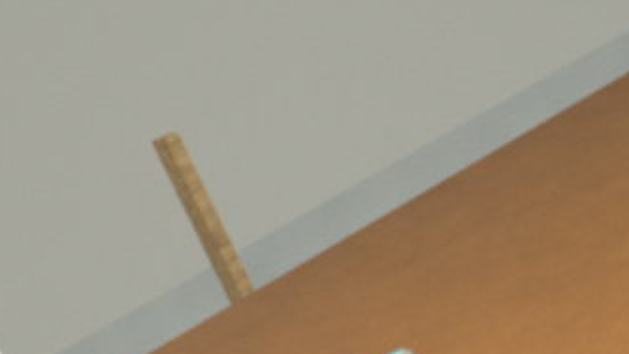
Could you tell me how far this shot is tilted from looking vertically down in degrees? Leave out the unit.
82
